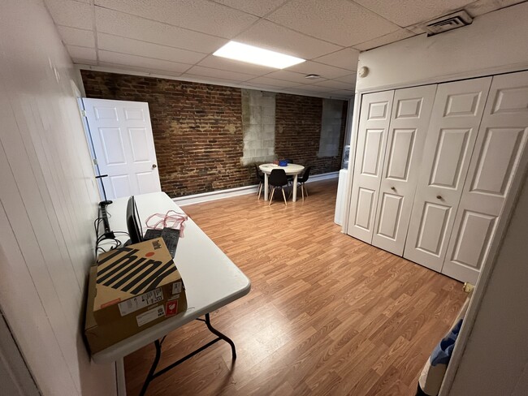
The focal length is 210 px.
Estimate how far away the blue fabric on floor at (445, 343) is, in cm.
103.7
